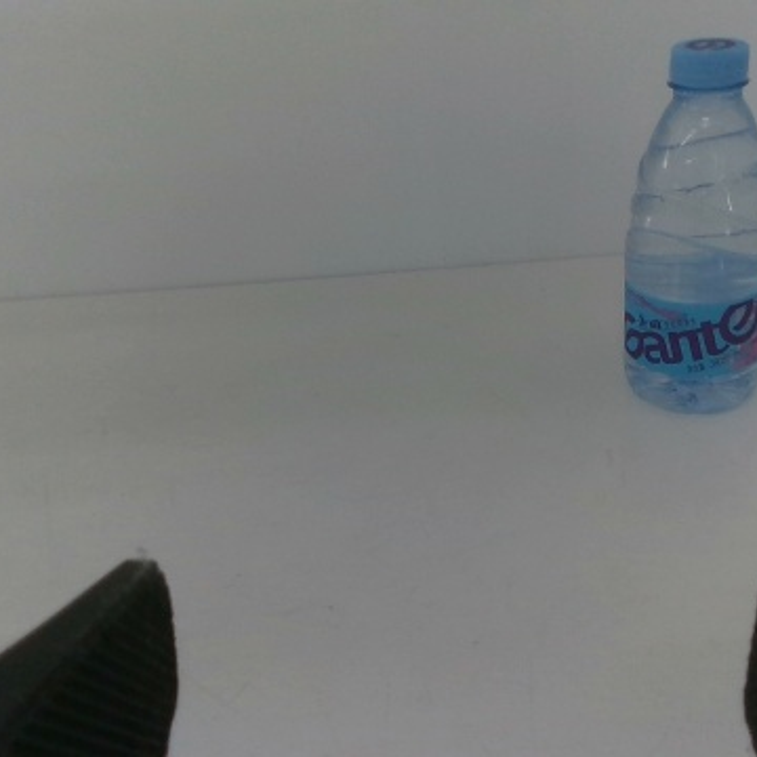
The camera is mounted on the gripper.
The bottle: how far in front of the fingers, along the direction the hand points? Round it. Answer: In the pointing direction, the distance still to close between the jaws and the bottle is 30 centimetres.
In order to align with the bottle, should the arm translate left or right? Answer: Compared with the jaws, the bottle is off to the right.
